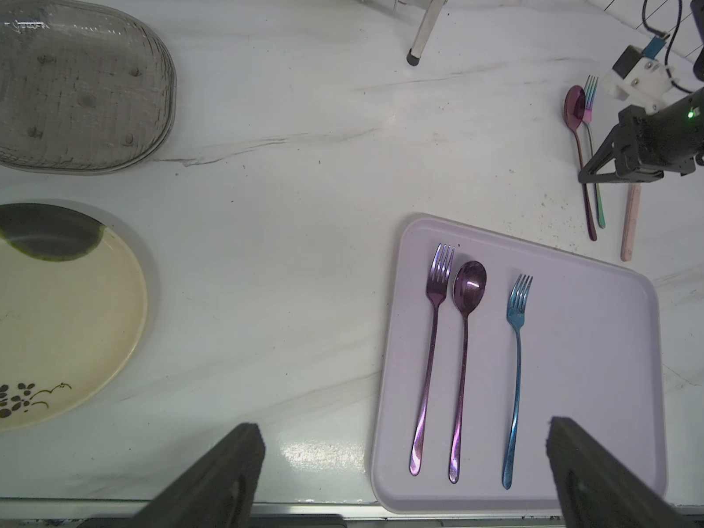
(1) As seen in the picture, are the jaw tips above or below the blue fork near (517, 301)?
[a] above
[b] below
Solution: b
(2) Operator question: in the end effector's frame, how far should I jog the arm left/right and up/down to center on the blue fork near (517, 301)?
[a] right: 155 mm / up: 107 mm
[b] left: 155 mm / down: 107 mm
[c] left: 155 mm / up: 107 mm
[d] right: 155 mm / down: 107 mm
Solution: d
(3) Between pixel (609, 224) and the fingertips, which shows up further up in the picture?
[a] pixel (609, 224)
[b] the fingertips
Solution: a
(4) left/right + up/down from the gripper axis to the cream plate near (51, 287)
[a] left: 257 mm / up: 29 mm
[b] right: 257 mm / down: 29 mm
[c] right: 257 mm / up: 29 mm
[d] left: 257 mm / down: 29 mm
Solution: d
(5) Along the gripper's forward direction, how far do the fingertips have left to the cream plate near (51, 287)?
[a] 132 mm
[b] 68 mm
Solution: a
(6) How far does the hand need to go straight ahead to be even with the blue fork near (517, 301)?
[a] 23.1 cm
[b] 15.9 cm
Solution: a
